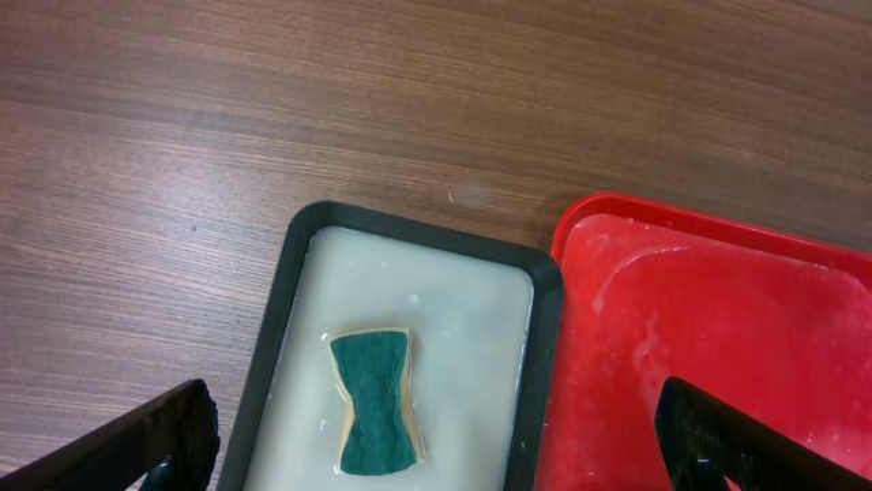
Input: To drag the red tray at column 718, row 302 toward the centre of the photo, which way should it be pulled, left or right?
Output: Left
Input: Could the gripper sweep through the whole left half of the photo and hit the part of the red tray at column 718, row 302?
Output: No
